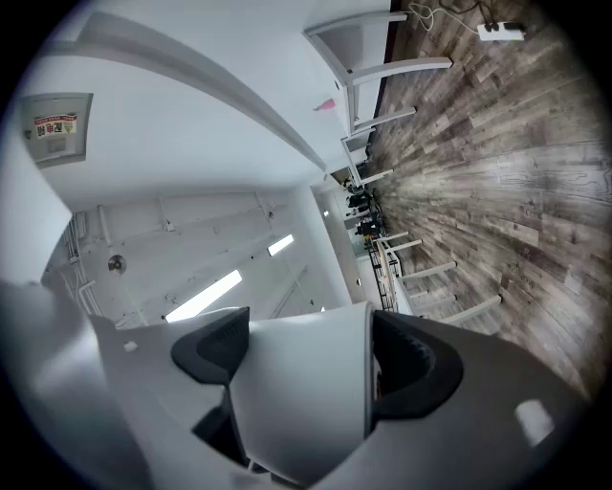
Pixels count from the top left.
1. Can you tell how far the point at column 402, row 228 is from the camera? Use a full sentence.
In camera coordinates, the point at column 402, row 228 has a depth of 3.08 m.
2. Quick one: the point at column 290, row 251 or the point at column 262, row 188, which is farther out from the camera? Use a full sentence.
Between the point at column 290, row 251 and the point at column 262, row 188, the one that lies farther from the camera is the point at column 290, row 251.
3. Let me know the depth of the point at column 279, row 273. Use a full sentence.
The camera sees the point at column 279, row 273 at a depth of 3.89 m.
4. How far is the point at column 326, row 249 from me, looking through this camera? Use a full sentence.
In this image, the depth of the point at column 326, row 249 is roughly 4.90 m.
